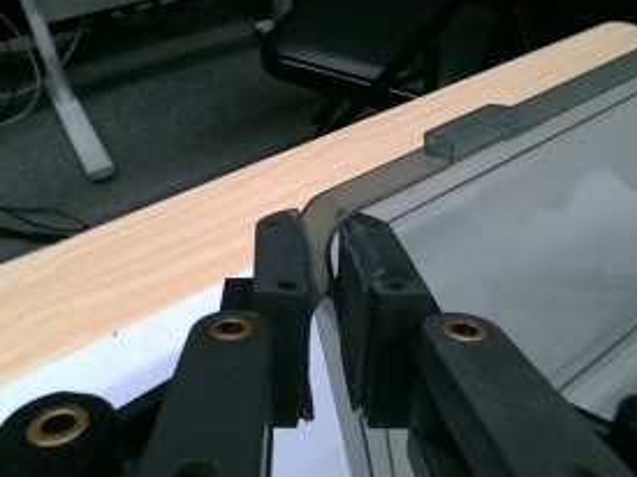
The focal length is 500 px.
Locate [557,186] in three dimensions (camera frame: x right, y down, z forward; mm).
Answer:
(70, -15, 153)

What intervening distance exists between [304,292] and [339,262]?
0.021 m

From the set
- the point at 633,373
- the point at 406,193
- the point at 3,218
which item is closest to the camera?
the point at 406,193

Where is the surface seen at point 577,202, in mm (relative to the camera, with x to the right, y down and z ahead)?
(82, -11, 165)

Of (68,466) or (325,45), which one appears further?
(325,45)

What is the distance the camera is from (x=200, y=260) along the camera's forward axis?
0.311 meters

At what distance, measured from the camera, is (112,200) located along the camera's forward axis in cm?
121.4

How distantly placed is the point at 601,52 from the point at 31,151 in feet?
4.315

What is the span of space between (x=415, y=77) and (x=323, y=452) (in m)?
0.709

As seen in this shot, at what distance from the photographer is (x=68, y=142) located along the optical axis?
4.416ft

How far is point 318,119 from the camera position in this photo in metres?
1.464

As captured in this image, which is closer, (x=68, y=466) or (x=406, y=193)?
(x=68, y=466)

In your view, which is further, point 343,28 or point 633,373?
point 343,28

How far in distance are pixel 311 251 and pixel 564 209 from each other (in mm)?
99

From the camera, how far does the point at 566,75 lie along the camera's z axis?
0.480m

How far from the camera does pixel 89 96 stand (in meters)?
1.494

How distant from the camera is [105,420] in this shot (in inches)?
2.31

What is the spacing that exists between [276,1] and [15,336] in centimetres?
151.9

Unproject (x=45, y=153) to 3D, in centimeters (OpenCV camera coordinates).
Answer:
(-73.2, -22.6, 130.6)

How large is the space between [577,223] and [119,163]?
1.305 metres

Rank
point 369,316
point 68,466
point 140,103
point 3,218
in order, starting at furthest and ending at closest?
1. point 140,103
2. point 3,218
3. point 369,316
4. point 68,466

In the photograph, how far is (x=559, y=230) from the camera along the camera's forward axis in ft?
0.540

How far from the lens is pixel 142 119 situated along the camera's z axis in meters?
1.436
